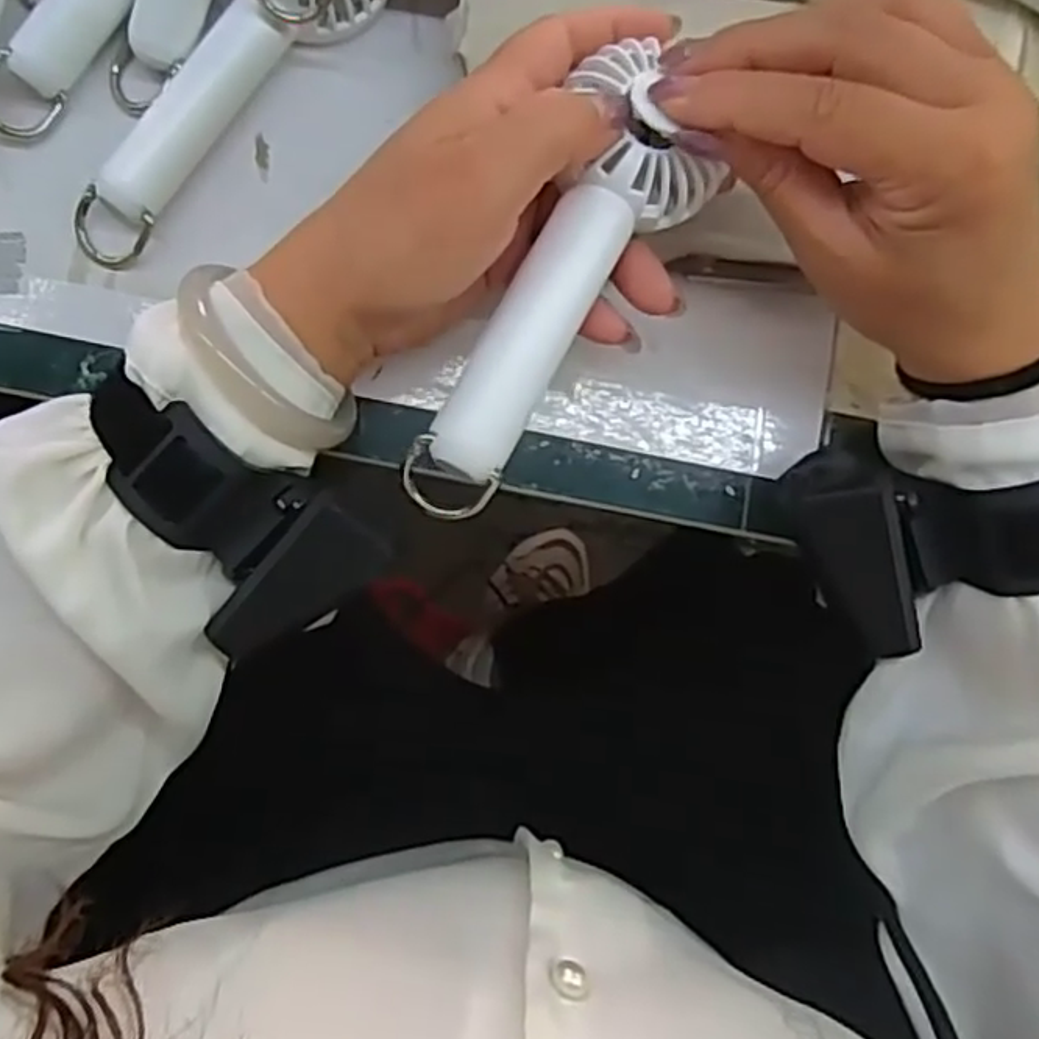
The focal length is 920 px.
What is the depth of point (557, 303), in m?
0.263
